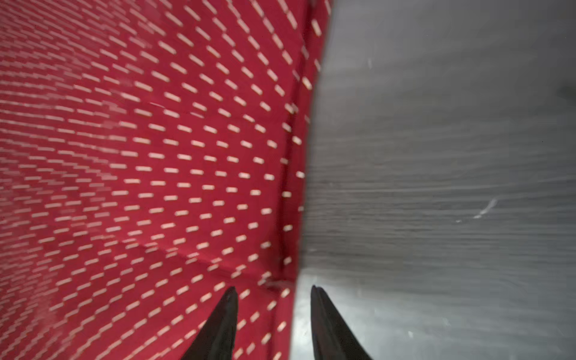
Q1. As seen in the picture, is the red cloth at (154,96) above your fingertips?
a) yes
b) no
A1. a

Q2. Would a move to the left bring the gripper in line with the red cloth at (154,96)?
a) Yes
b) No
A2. a

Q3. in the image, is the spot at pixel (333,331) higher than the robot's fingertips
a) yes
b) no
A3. b

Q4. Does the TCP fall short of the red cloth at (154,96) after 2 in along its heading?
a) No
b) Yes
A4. b

